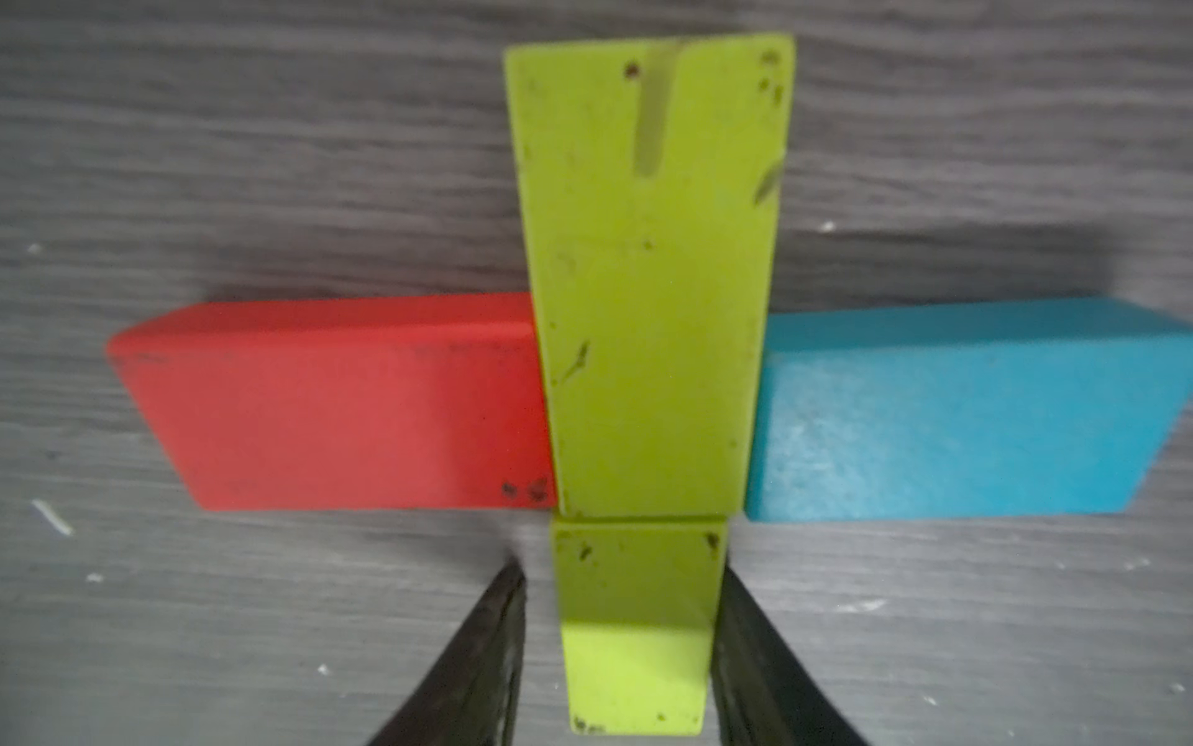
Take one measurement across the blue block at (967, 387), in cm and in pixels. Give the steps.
Actual size ≈ 3.1 cm
Opposite edges: (965, 304), (972, 516)
Size in pixels = √((972 − 965)² + (516 − 304)²) = 212 px
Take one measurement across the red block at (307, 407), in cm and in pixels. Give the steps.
Actual size ≈ 6.0 cm
Opposite edges: (141, 413), (543, 400)
Size in pixels = √((543 − 141)² + (413 − 400)²) = 402 px
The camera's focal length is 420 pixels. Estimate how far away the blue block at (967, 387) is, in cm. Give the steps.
Depth = focal length × actual size ÷ size in pixels = 420 × 3.1 ÷ 212 = 6.1 cm
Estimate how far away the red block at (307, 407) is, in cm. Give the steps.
Depth = focal length × actual size ÷ size in pixels = 420 × 6.0 ÷ 402 = 6.3 cm
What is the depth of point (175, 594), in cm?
10.0
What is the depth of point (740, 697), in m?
0.073
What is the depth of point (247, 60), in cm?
5.4
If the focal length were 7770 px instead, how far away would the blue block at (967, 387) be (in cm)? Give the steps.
Depth = focal length × actual size ÷ size in pixels = 7770 × 3.1 ÷ 212 = 113.6 cm
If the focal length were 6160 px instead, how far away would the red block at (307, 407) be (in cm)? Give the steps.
Depth = focal length × actual size ÷ size in pixels = 6160 × 6.0 ÷ 402 = 91.9 cm
